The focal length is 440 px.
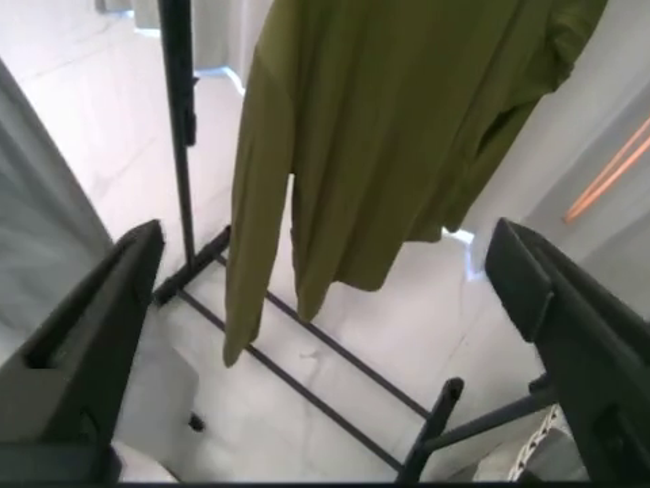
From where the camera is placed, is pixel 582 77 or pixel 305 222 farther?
pixel 582 77

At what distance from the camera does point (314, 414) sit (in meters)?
1.021

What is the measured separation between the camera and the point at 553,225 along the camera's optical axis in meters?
1.144

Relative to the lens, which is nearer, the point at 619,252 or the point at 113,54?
the point at 619,252

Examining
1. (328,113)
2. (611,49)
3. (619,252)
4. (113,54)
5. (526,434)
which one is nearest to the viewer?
(328,113)

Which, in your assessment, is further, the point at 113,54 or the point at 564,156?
the point at 113,54

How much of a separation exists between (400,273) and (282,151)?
3.164 ft

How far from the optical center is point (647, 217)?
99.7 cm

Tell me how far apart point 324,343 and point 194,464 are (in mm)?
411

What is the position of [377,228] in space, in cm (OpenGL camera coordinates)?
(7.2, 2.3, -62.6)

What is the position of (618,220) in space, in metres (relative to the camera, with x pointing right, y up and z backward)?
(0.660, 0.054, -1.024)

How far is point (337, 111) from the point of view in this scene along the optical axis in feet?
1.360

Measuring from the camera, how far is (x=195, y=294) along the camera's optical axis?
1117 mm

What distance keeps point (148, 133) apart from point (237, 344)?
97.7 centimetres

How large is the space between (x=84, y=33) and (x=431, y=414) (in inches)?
69.67

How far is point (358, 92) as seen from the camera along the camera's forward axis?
0.417 meters

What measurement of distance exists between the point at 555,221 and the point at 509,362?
1.282 feet

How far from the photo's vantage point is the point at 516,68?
1.700ft

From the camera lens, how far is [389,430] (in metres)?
1.034

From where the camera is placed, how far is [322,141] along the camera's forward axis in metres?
0.429

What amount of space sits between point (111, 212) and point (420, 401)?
972mm

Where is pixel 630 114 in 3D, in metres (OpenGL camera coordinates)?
(0.604, 0.257, -0.899)

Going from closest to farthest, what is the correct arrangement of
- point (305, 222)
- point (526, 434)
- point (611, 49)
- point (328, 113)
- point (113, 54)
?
point (328, 113), point (305, 222), point (526, 434), point (611, 49), point (113, 54)
